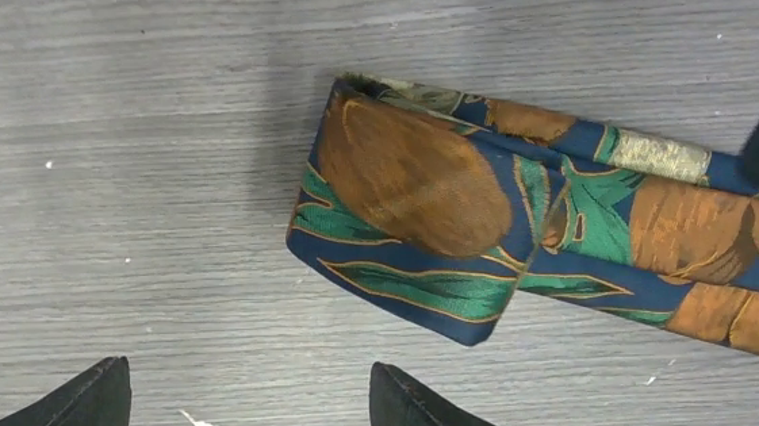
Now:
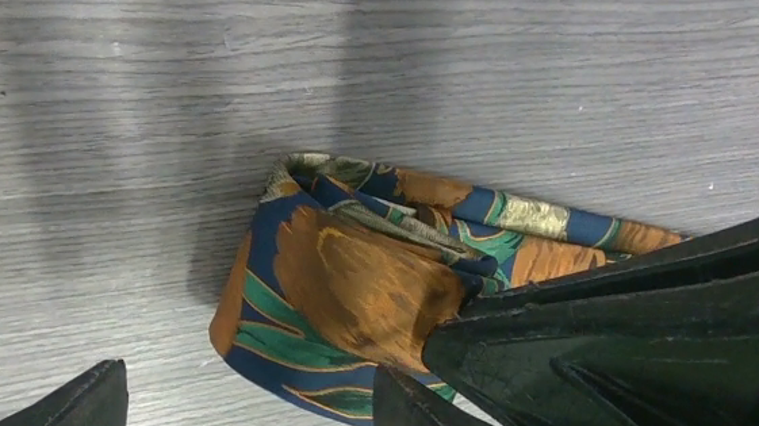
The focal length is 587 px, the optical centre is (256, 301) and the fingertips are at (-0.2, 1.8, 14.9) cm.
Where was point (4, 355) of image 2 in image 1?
[133, 248]
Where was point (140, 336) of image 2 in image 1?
[242, 246]
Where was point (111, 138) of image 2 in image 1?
[221, 68]
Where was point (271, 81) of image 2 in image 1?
[357, 17]
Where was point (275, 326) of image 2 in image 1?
[314, 202]
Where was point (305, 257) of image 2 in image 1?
[336, 134]
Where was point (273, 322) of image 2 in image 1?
[314, 198]
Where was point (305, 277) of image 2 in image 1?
[335, 153]
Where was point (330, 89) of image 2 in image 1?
[415, 23]
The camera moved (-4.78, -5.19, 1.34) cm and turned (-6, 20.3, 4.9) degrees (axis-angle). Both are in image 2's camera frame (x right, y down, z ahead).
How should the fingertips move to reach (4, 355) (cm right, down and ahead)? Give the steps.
In image 1: (133, 248)
Lens distortion: small
Corrected for the turn = (133, 248) rotated by (6, -20.3, -4.9) degrees = (-125, 194)
Parallax in y = 194 - 355 = -161 px
Pixels from centre = 194 - 301 = -107 px
Depth = (focal length * move down - pixels from centre * move ahead) / parallax = (587 * (-5.19) - (-107) * 1.34) / (-161) = (-3046.53 - (-143.38)) / (-161) = -2903.15 / (-161) = 18.0 cm
Right of the camera = (x - centre x) * depth / focal length = (4 - 256) * 18.0 / 587 = -7.7 cm
Down from the camera = (y - centre y) * depth / focal length = (355 - 301) * 18.0 / 587 = 1.7 cm
From the fingertips = (right, down, depth) - fingertips = (-7.7, 1.7, 18.0) - (-0.2, 1.8, 14.9) = (-7.5, -0.1, 3.1) cm
Between the fingers? no
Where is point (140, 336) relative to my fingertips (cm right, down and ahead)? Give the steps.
In image 1: (242, 246)
Lens distortion: small
Corrected for the turn = (242, 246) rotated by (6, -20.3, -4.9) degrees = (13, 187)
Parallax in y = 187 - 336 = -149 px
Pixels from centre = 187 - 301 = -114 px
Depth = (focal length * move down - pixels from centre * move ahead) / parallax = (587 * (-5.19) - (-114) * 1.34) / (-149) = (-3046.53 - (-152.76)) / (-149) = -2893.77 / (-149) = 19.4 cm
Right of the camera = (x - centre x) * depth / focal length = (140 - 256) * 19.4 / 587 = -3.8 cm
Down from the camera = (y - centre y) * depth / focal length = (336 - 301) * 19.4 / 587 = 1.2 cm
From the fingertips = (right, down, depth) - fingertips = (-3.8, 1.2, 19.4) - (-0.2, 1.8, 14.9) = (-3.6, -0.6, 4.5) cm
Between the fingers? no
